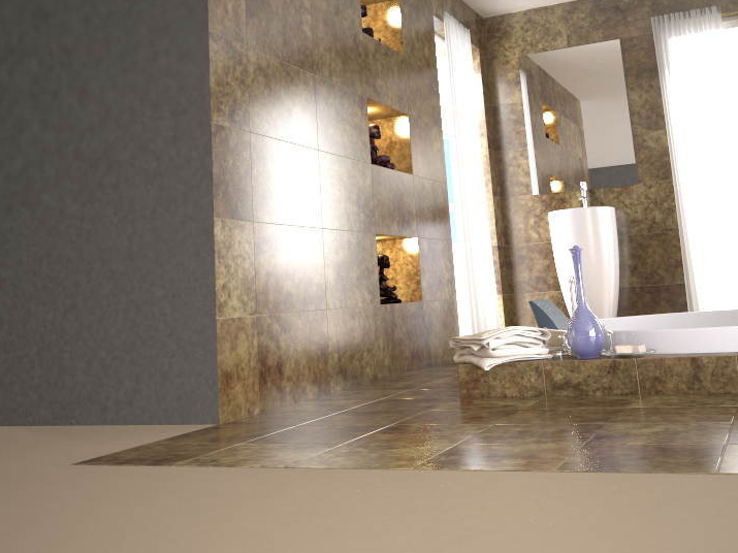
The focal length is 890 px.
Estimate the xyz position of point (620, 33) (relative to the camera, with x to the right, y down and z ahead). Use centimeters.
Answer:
(186, -177, 635)

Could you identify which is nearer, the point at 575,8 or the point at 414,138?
the point at 414,138

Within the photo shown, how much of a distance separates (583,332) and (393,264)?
1.95 metres

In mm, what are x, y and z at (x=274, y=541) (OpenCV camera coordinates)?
(-161, 438, 1626)

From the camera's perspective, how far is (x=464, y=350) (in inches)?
141

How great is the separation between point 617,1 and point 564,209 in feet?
5.45

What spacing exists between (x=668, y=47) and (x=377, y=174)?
2.84 m

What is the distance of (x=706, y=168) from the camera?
6.14 meters

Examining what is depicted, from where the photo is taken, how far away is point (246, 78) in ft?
11.5

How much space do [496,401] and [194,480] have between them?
1.40 m

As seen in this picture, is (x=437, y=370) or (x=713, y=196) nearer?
(x=437, y=370)

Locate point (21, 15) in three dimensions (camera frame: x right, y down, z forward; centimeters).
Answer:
(-149, -110, 368)

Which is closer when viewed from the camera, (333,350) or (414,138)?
(333,350)

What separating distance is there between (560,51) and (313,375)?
12.3 ft

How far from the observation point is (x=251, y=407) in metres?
3.44

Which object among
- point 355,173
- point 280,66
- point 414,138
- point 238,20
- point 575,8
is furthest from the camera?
point 575,8

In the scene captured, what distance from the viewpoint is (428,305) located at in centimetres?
519

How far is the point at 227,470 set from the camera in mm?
2330

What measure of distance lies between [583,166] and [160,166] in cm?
393

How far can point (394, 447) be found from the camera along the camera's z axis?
2499mm

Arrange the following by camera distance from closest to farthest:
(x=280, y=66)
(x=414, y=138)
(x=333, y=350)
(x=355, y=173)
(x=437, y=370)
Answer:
(x=280, y=66)
(x=333, y=350)
(x=355, y=173)
(x=437, y=370)
(x=414, y=138)

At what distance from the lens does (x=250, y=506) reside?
1.91 m

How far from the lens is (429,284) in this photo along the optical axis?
5234 mm
